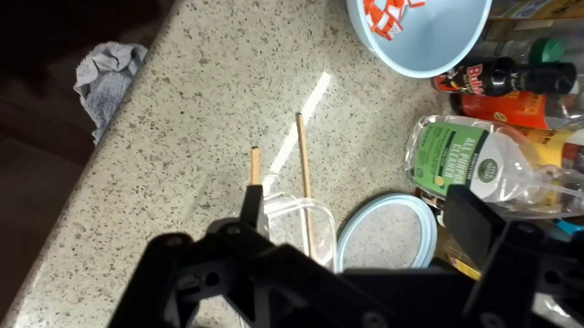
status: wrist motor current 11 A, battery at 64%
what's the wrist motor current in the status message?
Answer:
the wrist motor current is 11 A.
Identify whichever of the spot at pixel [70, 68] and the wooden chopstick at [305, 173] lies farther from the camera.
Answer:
The more distant is the spot at pixel [70, 68].
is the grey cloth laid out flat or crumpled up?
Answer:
crumpled up
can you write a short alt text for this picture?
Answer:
a black gripper reaches over a speckled counter with wooden sticks, a clear container, pale blue bowls and a cluster of bottles.
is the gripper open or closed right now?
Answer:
it looks open
